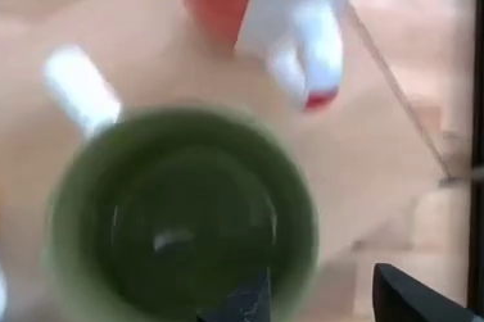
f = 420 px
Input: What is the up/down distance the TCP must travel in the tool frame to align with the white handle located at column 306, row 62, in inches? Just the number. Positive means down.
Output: -2
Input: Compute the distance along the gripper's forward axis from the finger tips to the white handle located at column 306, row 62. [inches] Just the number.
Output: 3
